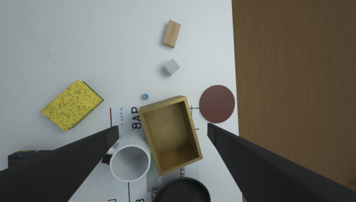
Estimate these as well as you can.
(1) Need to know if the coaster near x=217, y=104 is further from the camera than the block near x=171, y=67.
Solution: Yes
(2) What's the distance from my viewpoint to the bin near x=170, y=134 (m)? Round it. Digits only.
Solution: 0.31
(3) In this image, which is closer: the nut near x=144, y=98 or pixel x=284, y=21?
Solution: nut near x=144, y=98
